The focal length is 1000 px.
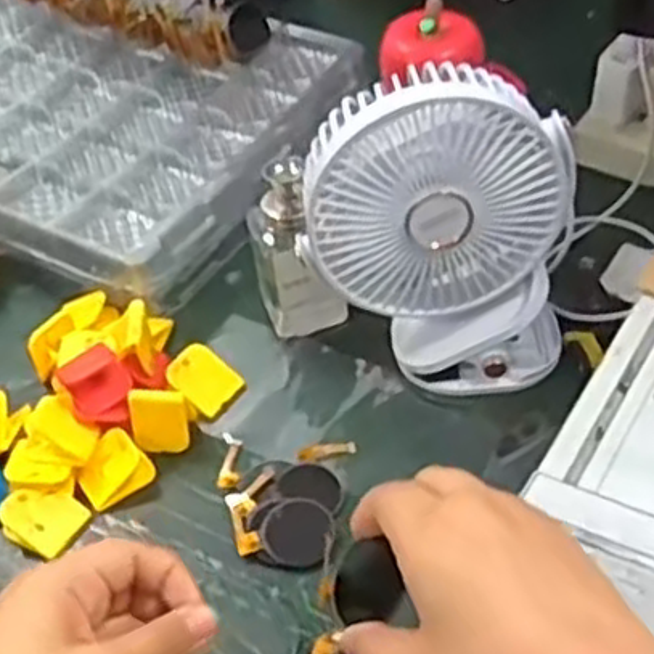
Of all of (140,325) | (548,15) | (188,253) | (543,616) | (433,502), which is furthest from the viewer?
(548,15)

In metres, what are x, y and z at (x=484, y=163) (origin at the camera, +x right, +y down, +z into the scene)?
(0.086, -0.088, 0.555)

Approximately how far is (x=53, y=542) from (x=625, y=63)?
1.725 feet

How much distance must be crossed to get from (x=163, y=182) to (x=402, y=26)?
22.5 cm

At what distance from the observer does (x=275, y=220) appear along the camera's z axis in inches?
25.66

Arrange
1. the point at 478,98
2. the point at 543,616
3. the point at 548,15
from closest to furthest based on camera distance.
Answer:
the point at 543,616 → the point at 478,98 → the point at 548,15

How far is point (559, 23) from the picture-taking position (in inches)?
39.19

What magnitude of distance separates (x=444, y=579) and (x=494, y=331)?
347mm

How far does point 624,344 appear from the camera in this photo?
1.521ft

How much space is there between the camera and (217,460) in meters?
0.626

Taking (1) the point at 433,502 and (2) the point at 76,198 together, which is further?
(2) the point at 76,198

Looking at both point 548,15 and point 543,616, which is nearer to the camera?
point 543,616

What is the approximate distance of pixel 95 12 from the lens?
2.949 feet

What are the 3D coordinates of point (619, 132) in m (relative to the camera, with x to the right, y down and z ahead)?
(0.223, -0.146, 0.774)

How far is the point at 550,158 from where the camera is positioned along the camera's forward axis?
56.1 cm

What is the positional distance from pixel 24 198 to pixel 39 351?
0.509 feet

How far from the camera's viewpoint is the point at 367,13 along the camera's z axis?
1072 mm

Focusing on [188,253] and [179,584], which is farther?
[188,253]

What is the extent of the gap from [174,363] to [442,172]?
222 mm

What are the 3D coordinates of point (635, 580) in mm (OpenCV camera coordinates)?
(120, 99, 377)

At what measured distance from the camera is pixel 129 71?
897mm

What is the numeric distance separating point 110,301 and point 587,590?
19.04 inches

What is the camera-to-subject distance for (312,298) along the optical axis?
2.216 feet
